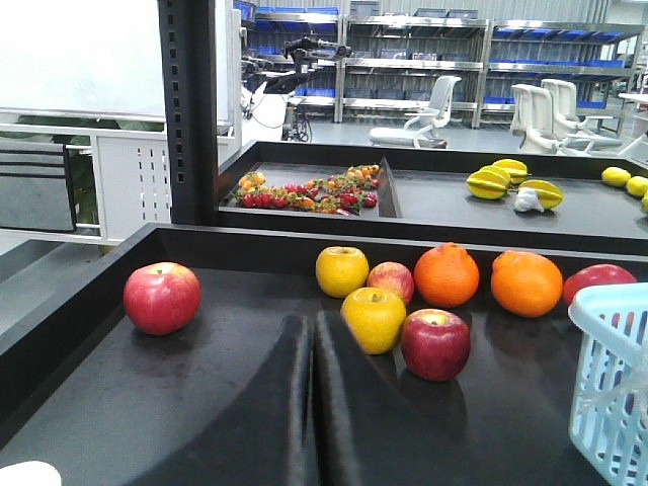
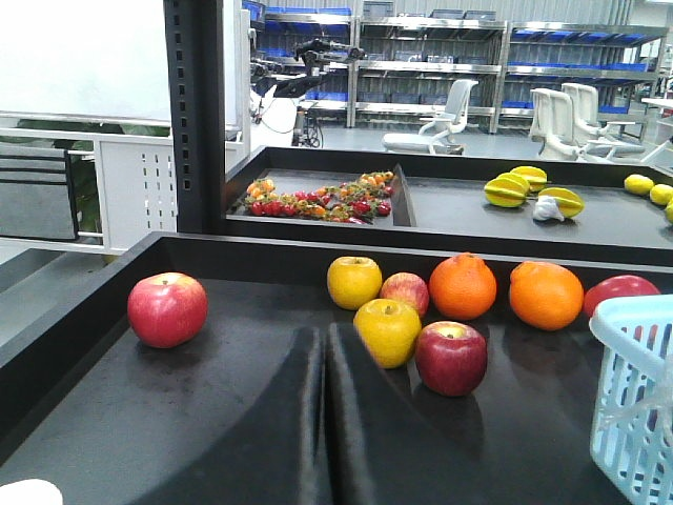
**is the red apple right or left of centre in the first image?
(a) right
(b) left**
a

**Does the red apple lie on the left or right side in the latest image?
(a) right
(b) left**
b

